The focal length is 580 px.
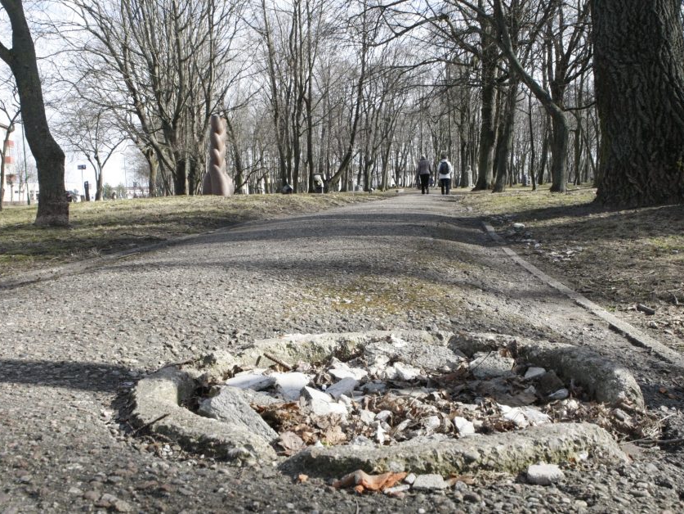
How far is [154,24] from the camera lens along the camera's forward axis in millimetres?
24093

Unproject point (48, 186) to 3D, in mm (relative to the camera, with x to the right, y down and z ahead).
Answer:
(-5006, -1207, 9962)

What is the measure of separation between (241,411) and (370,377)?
83 centimetres

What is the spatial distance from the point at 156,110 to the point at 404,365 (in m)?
25.9

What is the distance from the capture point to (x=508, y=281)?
6111 millimetres

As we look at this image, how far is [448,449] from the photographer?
2.10 m

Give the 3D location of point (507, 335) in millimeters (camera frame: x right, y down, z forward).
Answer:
(1081, 516, 3796)

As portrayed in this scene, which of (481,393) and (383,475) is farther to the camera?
(481,393)

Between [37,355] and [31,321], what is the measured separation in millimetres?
953

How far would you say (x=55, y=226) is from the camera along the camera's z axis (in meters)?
9.88

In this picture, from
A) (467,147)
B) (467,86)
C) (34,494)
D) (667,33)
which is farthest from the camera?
(467,147)

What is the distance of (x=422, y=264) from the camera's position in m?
6.42

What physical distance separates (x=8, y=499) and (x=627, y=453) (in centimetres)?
225

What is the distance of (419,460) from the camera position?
2047 mm

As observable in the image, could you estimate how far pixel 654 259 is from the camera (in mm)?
6508

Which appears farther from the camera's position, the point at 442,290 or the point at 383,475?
the point at 442,290

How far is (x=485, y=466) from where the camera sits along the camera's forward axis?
2.08 meters

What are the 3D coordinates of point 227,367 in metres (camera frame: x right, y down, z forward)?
(-0.62, 0.60, 3.17)

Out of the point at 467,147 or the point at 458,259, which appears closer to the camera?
the point at 458,259

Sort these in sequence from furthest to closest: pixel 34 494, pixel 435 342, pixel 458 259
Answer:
pixel 458 259 > pixel 435 342 > pixel 34 494

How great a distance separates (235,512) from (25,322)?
3097 millimetres

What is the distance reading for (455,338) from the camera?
376 centimetres

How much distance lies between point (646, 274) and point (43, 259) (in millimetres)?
7069
